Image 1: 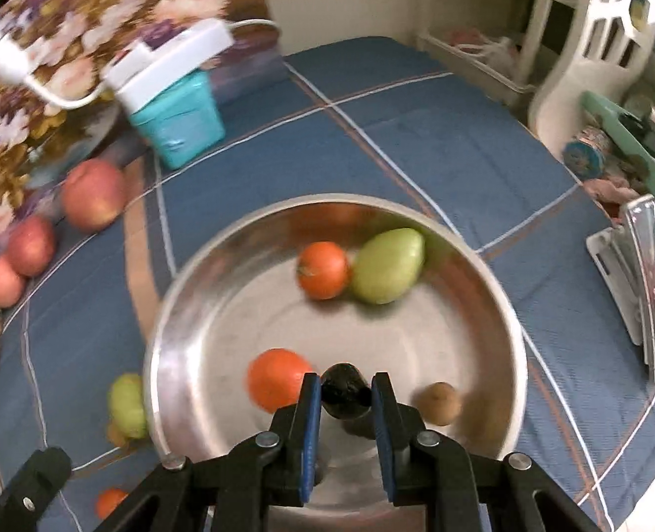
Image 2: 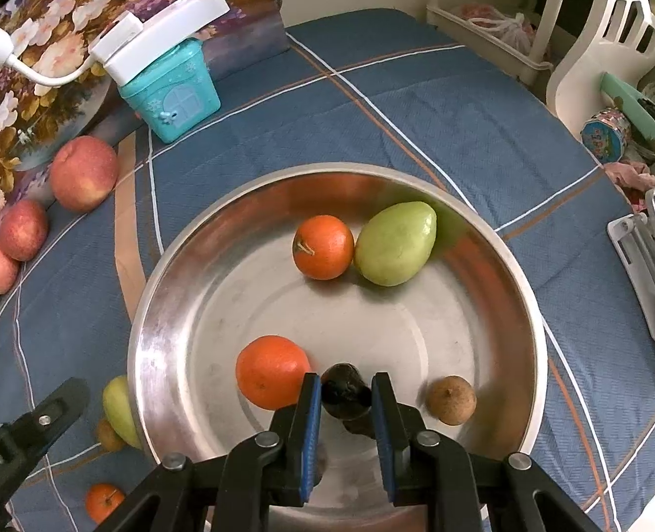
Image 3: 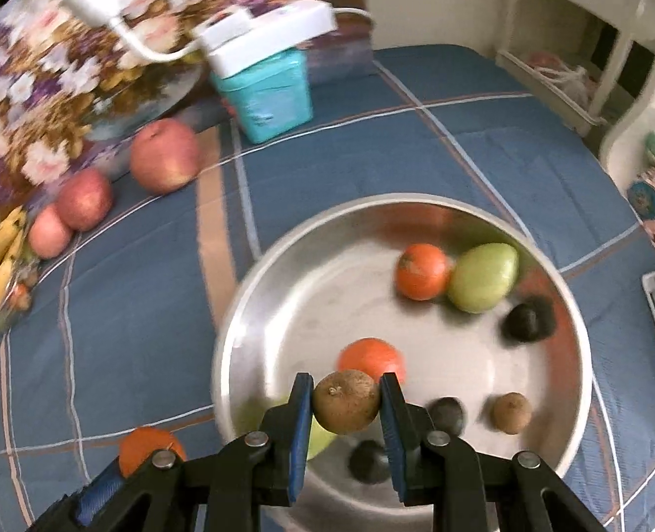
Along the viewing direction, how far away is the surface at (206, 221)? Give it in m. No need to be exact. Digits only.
0.25
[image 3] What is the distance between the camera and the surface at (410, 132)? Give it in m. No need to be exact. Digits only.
0.27
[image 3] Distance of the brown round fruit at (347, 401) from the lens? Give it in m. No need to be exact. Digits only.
0.10
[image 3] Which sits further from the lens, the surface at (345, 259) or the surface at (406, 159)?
surface at (406, 159)
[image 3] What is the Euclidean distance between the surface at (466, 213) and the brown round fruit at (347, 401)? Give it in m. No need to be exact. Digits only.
0.15
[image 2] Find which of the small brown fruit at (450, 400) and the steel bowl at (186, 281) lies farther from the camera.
steel bowl
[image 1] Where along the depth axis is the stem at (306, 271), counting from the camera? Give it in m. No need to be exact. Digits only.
0.18
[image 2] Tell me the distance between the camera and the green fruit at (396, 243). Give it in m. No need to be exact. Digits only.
0.15
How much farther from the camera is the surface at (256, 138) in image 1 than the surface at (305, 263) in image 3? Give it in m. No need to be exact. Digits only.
0.08
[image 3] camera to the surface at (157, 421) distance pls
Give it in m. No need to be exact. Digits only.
0.18
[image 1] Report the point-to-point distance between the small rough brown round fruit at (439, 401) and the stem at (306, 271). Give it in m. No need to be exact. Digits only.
0.11
